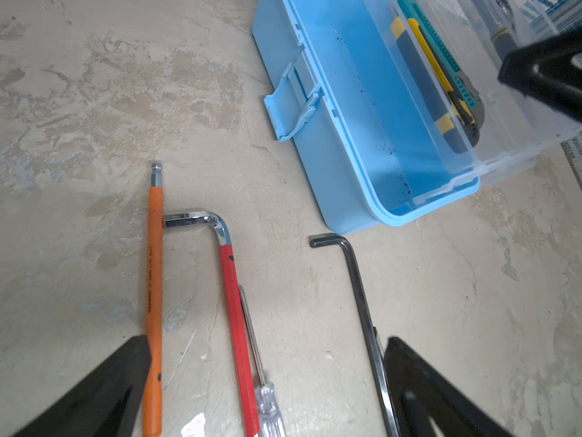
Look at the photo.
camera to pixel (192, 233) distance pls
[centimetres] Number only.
20
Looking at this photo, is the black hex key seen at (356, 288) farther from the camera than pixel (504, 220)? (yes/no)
No
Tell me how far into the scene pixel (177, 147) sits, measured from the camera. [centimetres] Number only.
21
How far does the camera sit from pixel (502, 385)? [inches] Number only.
12
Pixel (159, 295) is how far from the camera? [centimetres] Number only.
17
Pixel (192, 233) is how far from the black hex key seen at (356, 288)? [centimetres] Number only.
16
